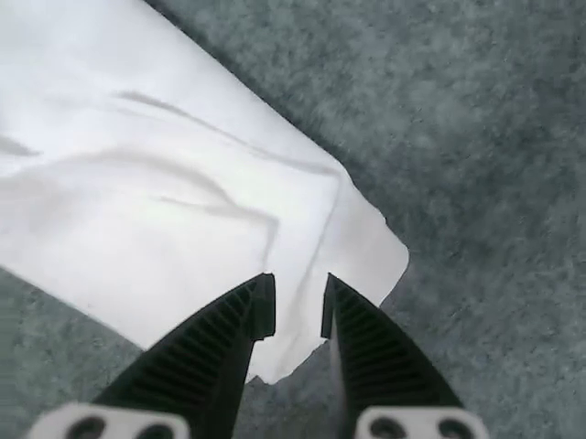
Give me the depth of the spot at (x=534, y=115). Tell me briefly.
Roughly 181 millimetres from the viewpoint.
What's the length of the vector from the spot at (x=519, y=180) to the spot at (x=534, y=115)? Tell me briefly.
About 29 millimetres apart.
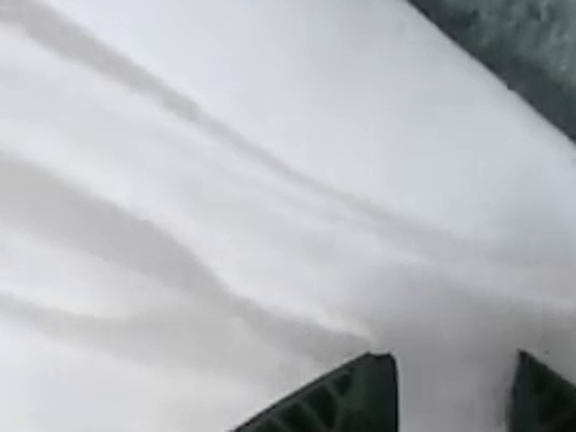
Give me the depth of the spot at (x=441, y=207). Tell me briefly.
Roughly 118 millimetres from the viewpoint.
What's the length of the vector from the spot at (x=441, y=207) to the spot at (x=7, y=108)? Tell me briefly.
About 53 millimetres apart.
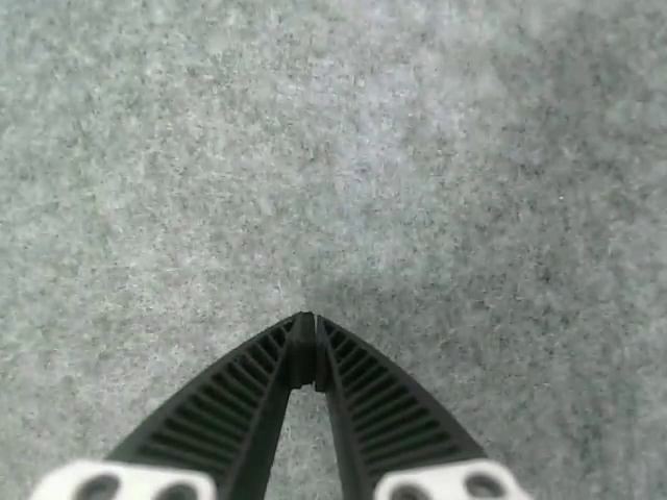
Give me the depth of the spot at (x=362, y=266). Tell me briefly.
Roughly 164 millimetres from the viewpoint.
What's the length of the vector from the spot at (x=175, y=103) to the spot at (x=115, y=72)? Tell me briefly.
About 26 millimetres apart.
